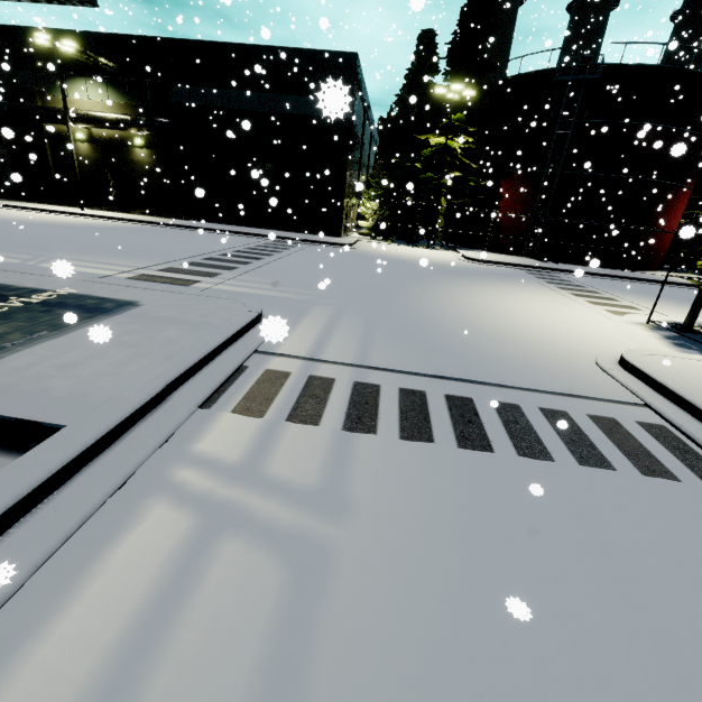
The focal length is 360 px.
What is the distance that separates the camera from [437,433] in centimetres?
450

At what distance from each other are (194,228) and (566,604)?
84.5 feet

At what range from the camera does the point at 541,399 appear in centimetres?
566

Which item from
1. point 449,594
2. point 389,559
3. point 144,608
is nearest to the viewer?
point 144,608

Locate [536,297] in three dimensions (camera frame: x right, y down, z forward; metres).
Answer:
(7.01, -2.02, 13.54)

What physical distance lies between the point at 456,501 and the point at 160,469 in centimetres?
283

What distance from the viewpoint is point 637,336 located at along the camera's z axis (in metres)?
9.45

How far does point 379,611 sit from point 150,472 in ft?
7.72

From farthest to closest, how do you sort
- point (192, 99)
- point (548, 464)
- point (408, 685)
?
point (192, 99)
point (548, 464)
point (408, 685)

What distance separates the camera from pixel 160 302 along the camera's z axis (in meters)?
7.44

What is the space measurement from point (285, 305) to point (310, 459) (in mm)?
5939

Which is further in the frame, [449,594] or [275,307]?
[275,307]

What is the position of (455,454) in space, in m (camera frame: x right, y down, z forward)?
(1.19, 1.17, 4.06)

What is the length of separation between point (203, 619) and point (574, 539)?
2998 mm

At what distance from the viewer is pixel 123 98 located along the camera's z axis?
24704 mm

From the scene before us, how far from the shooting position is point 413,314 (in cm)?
953

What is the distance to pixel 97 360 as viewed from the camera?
15.7ft

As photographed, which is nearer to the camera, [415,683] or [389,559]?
[415,683]

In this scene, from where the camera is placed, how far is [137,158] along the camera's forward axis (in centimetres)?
2591

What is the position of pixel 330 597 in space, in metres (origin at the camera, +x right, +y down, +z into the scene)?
(-0.14, 1.69, 2.47)

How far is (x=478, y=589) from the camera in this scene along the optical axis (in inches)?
103

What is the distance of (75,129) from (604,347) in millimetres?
34699

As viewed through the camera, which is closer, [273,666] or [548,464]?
[273,666]
